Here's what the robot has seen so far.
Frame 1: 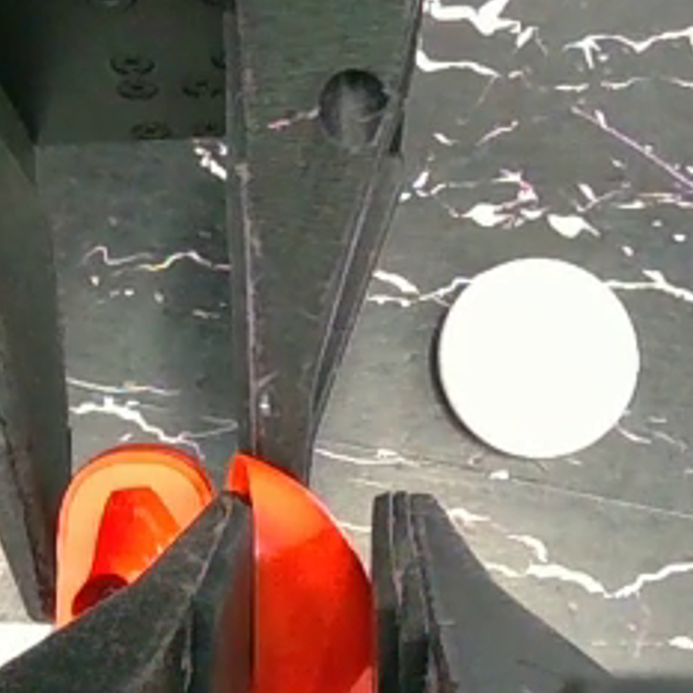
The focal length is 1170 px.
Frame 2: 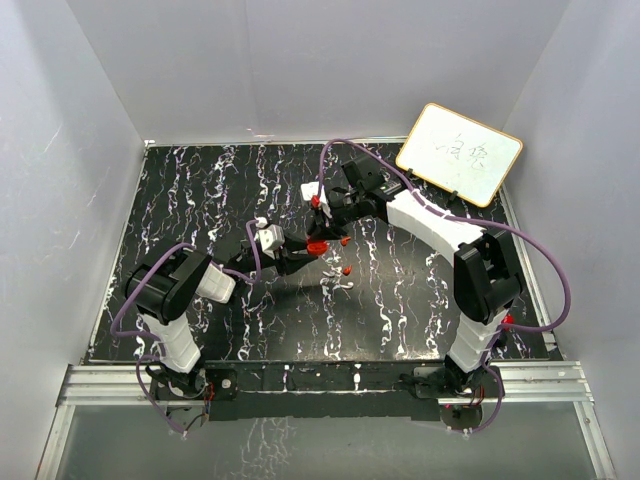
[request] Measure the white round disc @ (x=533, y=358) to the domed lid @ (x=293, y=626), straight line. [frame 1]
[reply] 6.5 inches
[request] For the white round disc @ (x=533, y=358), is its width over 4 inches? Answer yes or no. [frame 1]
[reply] No
